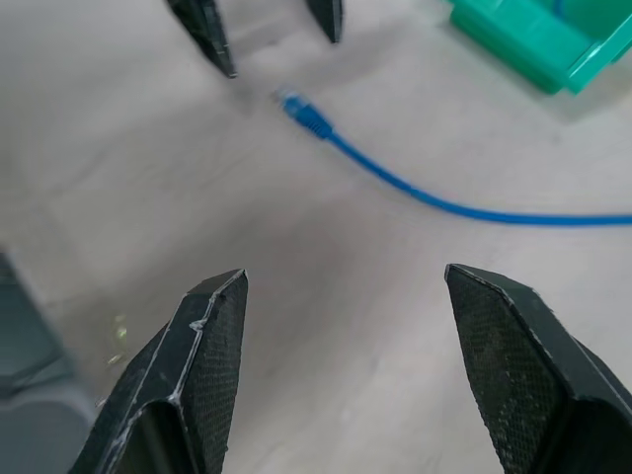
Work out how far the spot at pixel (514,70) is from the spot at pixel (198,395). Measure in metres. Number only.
0.298
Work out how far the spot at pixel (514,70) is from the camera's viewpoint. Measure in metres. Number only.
0.270
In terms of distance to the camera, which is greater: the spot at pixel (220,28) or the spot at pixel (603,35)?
spot at pixel (603,35)
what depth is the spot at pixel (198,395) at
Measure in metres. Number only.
0.065
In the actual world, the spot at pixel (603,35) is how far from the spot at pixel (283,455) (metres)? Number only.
0.280
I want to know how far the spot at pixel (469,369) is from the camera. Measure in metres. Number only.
0.090
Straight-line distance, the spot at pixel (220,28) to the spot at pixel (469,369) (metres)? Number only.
0.176
